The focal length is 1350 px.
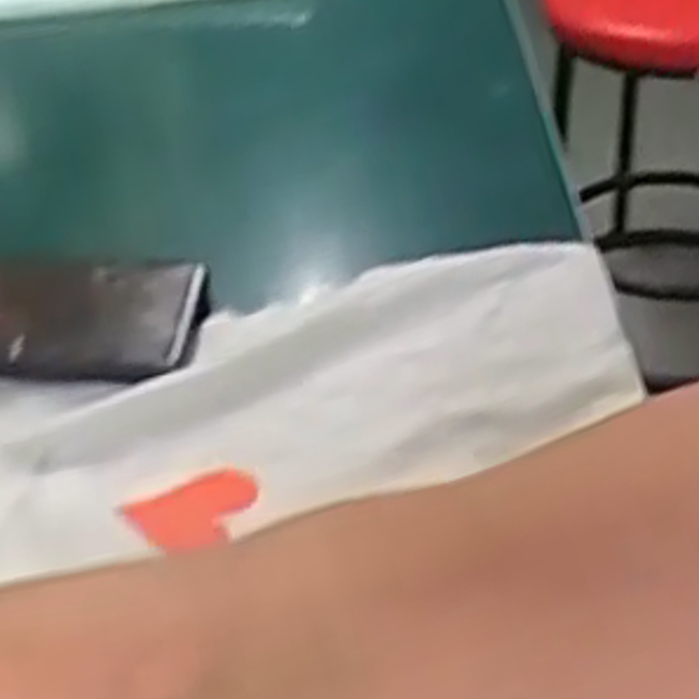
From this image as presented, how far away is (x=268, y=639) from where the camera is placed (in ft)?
0.905

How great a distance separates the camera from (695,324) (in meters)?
1.649

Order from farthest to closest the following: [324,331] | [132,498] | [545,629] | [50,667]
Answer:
1. [324,331]
2. [132,498]
3. [545,629]
4. [50,667]

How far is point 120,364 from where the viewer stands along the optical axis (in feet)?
1.714

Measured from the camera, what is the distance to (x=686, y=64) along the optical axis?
1.491m

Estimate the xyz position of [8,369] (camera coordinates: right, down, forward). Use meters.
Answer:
(-0.136, 0.008, 0.527)

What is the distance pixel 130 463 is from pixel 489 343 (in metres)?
0.146

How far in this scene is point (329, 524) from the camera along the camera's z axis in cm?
31.0

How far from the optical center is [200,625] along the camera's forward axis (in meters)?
0.273

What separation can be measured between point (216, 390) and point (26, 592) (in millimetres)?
226

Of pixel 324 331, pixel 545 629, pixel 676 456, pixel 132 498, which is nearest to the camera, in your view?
pixel 545 629

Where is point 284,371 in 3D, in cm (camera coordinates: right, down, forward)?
(-2.5, 0.8, 51.2)

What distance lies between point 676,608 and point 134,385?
229mm

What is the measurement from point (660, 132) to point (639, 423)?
60.82 inches

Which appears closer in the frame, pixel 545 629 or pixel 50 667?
pixel 50 667

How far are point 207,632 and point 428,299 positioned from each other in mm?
292

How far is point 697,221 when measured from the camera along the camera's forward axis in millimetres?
1954

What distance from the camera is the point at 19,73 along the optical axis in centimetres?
89.0

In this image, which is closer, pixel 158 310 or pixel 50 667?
pixel 50 667

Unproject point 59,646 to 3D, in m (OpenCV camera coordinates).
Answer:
(-0.057, 0.058, 0.266)

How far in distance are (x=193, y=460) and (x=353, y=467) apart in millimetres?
56

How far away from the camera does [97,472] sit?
47.2cm

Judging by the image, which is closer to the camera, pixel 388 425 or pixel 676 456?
pixel 676 456
